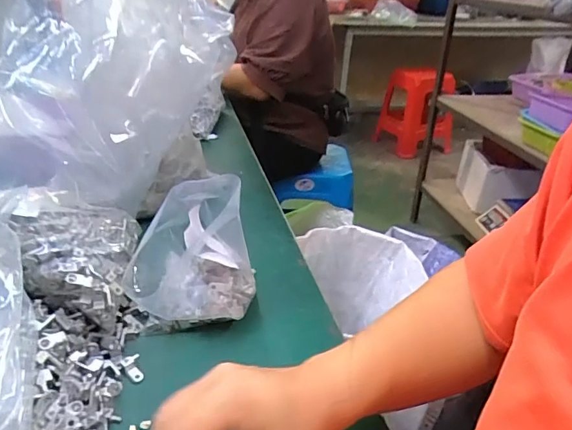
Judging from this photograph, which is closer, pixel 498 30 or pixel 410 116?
pixel 498 30

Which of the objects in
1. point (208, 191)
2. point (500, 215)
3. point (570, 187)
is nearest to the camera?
point (570, 187)

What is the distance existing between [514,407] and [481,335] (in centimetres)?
10.3

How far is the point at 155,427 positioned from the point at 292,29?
2.757 ft

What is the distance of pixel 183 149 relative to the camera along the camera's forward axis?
1.992 ft

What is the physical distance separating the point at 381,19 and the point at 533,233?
71.60 inches

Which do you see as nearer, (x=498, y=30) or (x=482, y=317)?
(x=482, y=317)

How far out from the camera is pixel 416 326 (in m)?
0.32

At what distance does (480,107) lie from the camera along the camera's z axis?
145.8 cm

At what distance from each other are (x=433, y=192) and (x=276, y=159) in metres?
0.85

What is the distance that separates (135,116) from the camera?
472 mm

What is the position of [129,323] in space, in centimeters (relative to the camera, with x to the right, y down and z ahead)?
(-15.1, 10.4, 42.6)

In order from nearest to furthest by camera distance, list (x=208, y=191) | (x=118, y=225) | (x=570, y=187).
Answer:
(x=570, y=187) < (x=208, y=191) < (x=118, y=225)

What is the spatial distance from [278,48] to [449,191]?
109.2cm

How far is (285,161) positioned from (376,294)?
598mm

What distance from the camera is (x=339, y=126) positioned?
1.23 metres

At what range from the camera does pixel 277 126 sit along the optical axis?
3.860 feet

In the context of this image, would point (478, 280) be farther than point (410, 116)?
No

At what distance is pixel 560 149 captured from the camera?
0.24 m

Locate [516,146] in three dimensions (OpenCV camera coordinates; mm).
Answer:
(752, -223, 1457)

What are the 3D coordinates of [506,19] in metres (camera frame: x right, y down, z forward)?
(0.781, -0.694, 1.584)

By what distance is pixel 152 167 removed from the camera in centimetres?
51.7

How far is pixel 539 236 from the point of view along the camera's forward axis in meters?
0.25
